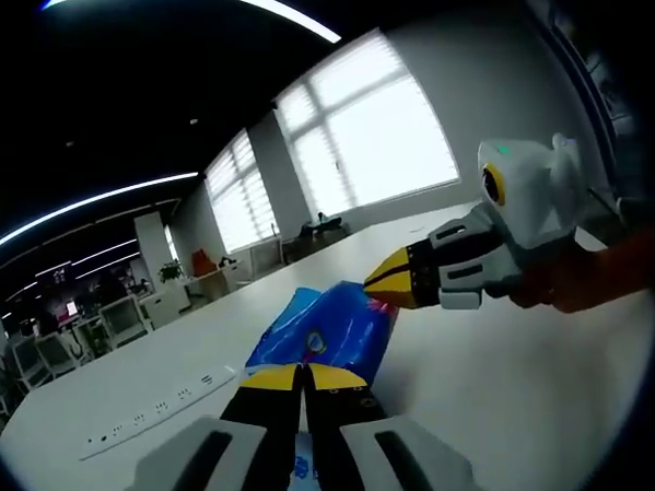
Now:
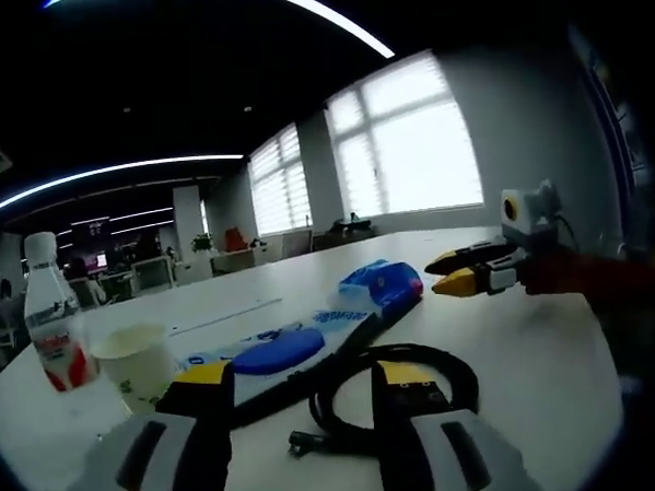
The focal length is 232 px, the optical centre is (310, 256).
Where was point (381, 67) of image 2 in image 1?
[328, 54]
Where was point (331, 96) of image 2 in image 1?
[279, 94]
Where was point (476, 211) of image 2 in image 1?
[452, 188]
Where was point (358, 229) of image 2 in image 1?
[328, 229]
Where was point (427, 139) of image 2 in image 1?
[387, 121]
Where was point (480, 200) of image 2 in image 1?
[455, 176]
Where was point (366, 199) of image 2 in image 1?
[332, 196]
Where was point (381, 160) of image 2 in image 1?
[341, 151]
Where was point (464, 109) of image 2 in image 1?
[423, 84]
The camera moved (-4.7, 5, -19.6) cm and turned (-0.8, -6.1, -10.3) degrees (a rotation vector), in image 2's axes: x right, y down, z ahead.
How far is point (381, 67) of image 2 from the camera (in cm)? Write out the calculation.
Match in image 1: (328, 54)
Lens distortion: too large to triangulate
Depth ≈ 203.4 cm
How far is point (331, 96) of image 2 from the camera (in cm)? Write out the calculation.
Match in image 1: (279, 94)
Lens distortion: too large to triangulate
Depth ≈ 272.6 cm
